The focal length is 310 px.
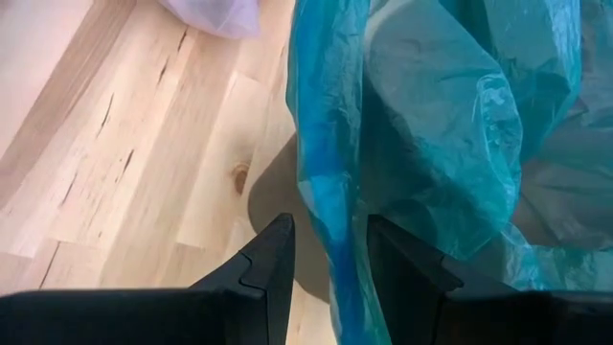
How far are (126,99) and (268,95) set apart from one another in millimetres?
134

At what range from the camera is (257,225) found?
29.9cm

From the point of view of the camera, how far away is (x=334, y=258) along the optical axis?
0.095m

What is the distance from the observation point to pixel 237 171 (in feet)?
0.989

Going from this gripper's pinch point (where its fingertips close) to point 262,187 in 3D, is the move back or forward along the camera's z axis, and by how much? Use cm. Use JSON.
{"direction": "forward", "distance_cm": 20.0}

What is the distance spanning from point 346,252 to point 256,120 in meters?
0.250

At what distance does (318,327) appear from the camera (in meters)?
0.307

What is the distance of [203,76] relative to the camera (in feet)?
1.002

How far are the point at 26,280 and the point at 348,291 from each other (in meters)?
0.243

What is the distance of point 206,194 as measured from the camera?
283 millimetres

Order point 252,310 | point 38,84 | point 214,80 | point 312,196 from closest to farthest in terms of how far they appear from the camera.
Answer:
point 252,310 → point 312,196 → point 38,84 → point 214,80

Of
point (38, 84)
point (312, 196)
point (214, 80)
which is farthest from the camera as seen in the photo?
point (214, 80)

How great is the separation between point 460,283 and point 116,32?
1.091ft

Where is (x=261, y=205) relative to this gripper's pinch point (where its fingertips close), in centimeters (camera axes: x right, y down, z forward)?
(-5.6, 1.0, 19.6)

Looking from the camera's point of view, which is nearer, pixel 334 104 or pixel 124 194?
pixel 334 104

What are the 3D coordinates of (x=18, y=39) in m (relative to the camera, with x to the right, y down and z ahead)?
(-0.228, -0.107, 0.242)

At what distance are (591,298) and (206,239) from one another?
0.273 m

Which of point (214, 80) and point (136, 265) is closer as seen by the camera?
point (136, 265)

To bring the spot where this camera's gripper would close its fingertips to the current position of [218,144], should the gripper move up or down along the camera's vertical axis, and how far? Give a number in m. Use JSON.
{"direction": "up", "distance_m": 0.049}

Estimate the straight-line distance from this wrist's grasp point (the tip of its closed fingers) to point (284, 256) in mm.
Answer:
36

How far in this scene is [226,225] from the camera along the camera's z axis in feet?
0.937

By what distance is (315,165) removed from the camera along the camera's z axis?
0.096m

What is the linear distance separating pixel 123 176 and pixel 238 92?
13.5cm

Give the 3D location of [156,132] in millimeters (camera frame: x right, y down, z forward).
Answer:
(-136, -38, 275)

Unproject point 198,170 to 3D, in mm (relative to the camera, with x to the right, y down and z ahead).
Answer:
(-101, -5, 284)

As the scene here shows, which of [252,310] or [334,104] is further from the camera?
[334,104]

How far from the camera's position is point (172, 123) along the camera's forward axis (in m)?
0.283
